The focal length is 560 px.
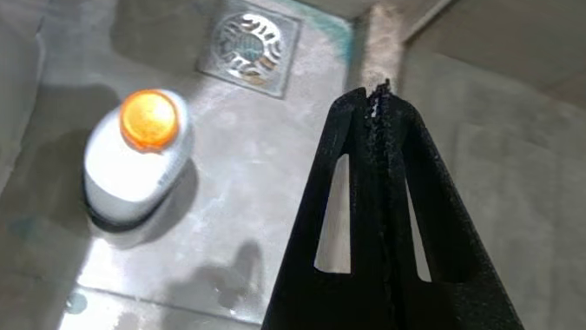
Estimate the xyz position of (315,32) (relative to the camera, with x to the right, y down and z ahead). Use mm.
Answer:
(27, -161, 666)

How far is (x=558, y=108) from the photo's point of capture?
2.332 ft

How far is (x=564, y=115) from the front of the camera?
71.2cm

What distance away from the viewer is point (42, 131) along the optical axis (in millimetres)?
546

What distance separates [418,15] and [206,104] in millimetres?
250

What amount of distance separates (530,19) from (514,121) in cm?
16.3

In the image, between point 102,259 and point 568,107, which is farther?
point 568,107

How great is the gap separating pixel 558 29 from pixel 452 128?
0.159m

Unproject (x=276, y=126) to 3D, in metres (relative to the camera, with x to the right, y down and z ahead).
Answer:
(-0.018, -0.044, 0.620)

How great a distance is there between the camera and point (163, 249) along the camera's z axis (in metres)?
0.550

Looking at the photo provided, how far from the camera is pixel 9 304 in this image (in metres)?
0.501

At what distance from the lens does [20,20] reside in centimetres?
57.0

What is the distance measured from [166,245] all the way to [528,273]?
404 millimetres

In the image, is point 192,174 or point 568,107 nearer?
point 192,174

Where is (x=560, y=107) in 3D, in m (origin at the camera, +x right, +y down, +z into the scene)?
(0.351, -0.076, 0.712)

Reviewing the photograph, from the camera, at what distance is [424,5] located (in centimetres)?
57.1

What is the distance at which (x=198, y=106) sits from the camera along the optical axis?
60.3 centimetres

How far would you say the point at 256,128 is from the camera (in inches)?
24.12

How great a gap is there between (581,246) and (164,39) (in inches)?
21.56

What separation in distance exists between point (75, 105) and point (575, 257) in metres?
0.589
